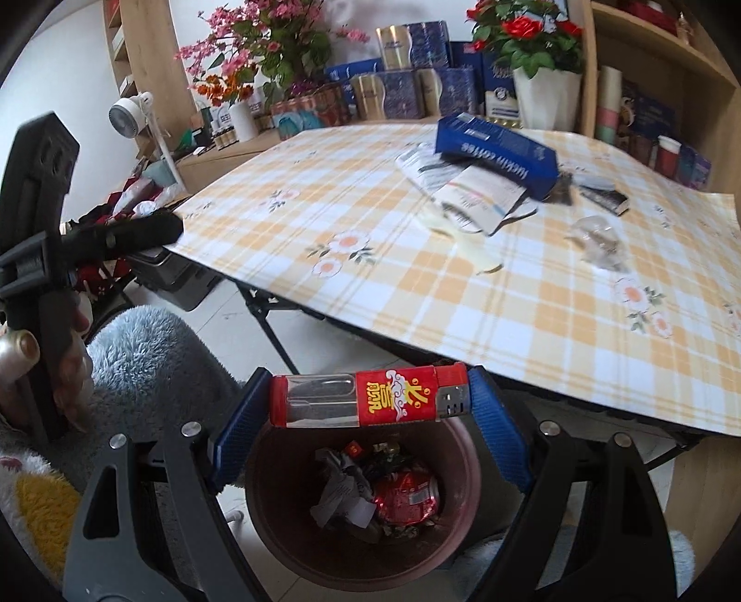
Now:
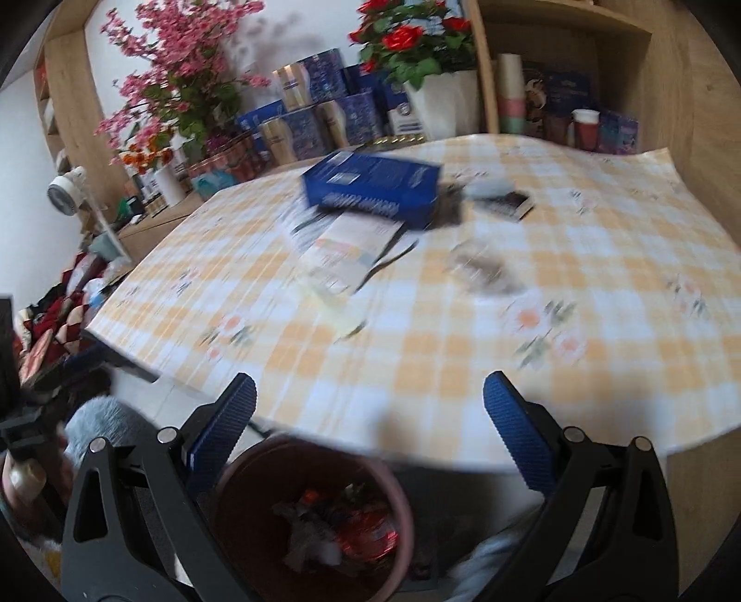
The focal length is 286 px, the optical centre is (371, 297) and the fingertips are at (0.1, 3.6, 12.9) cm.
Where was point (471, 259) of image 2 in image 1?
[596, 232]
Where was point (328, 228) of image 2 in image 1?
[457, 174]
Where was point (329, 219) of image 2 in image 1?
[456, 168]
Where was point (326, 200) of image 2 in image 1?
[464, 148]
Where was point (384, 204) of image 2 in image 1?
[515, 167]
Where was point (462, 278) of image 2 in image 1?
[587, 246]
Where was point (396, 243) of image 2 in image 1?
[520, 204]
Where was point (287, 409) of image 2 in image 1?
[426, 333]
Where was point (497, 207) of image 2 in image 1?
[600, 200]
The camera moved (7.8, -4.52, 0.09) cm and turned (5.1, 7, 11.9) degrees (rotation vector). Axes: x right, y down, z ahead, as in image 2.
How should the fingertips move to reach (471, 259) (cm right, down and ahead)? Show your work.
In image 1: (596, 232)
Lens distortion: too large to triangulate
Depth by eye ≈ 22.2 cm
Right of the camera ≈ 8.2 cm
Down from the camera ≈ -3.1 cm
From the fingertips = (right, down, depth) − fingertips = (8.2, -3.1, 22.2) − (0.1, 3.6, 12.9) = (8.1, -6.7, 9.3) cm
Would the fingertips close on that exact spot? no
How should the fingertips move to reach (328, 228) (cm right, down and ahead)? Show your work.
In image 1: (457, 174)
Lens distortion: too large to triangulate
Depth by eye ≈ 29.6 cm
Right of the camera ≈ -4.6 cm
Down from the camera ≈ -7.4 cm
From the fingertips = (right, down, depth) − fingertips = (-4.6, -7.4, 29.6) − (0.1, 3.6, 12.9) = (-4.7, -11.0, 16.7) cm
Would the fingertips close on that exact spot? no
